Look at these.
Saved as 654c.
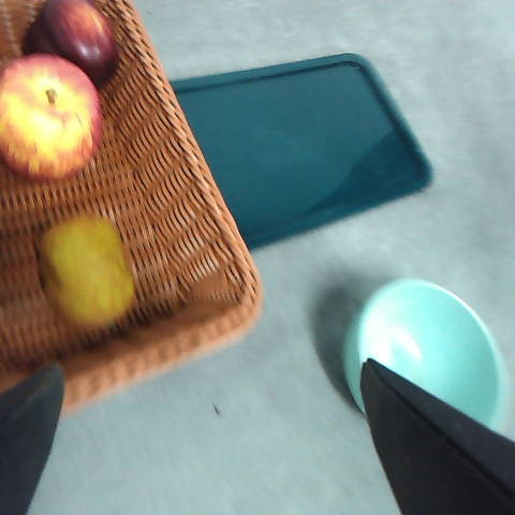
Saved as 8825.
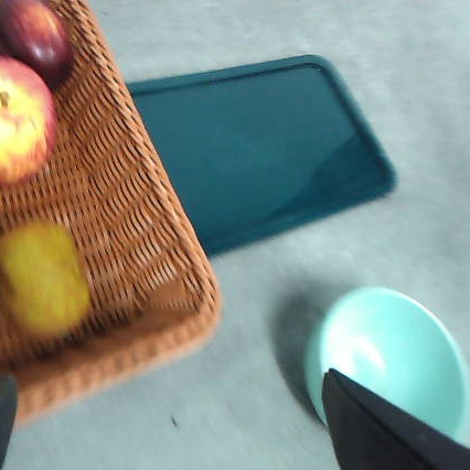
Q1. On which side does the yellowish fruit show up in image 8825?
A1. left

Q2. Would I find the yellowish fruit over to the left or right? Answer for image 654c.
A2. left

